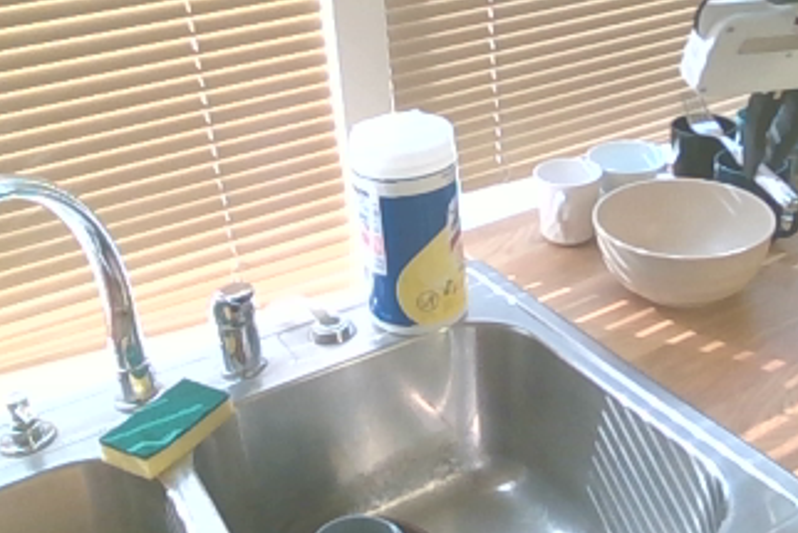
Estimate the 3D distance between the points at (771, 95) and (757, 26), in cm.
8.8
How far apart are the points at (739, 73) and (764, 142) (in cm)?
10.7
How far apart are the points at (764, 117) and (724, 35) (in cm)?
12.7
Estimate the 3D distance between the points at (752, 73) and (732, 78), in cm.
1.7
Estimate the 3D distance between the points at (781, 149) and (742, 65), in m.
0.122
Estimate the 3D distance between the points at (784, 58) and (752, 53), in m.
0.032
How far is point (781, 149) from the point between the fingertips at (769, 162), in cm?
2.3
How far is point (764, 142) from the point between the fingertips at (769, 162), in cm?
2.7
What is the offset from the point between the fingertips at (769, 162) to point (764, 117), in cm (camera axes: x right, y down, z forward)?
-1.4, -3.9, -3.1
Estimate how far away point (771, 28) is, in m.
0.782
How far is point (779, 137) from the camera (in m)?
0.868
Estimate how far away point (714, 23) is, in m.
0.779
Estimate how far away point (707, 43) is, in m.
0.788
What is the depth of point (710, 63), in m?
0.790
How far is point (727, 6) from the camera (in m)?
0.775
